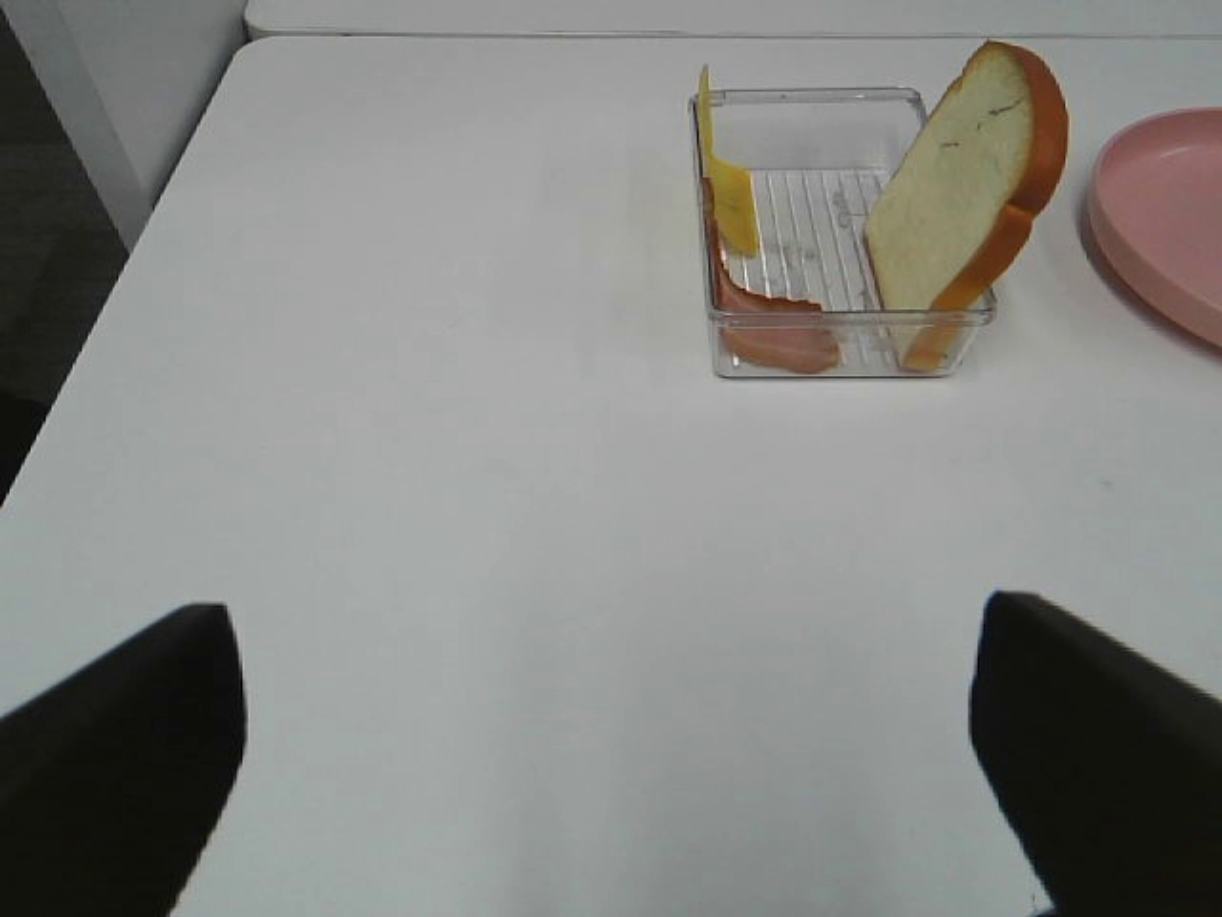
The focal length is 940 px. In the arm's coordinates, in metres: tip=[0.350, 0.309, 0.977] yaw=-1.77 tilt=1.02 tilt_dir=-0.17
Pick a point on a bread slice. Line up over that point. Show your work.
Bread slice: pixel (948, 224)
Going straight down, the gripper lands: below the image
Offset right in the image: about 0.158 m
Offset up in the image: about 0.296 m
Image right, in the arm's axes = (cos(yaw), sin(yaw)) = (cos(-1.77), sin(-1.77)) = (-0.198, -0.980)
Image up, in the arm's axes = (-sin(yaw), cos(yaw)) = (0.980, -0.198)
Move = offset right * image right + offset up * image up = 0.158 * (-0.198, -0.980) + 0.296 * (0.980, -0.198) = (0.259, -0.213) m
New position = tip + move = (0.350, 0.309) + (0.259, -0.213) = (0.609, 0.096) m
Length of the move = sqrt(0.259^2 + (-0.213)^2) = 0.335 m
Lined up to begin with (within 0.02 m)? 0.335 >= 0.02, so no
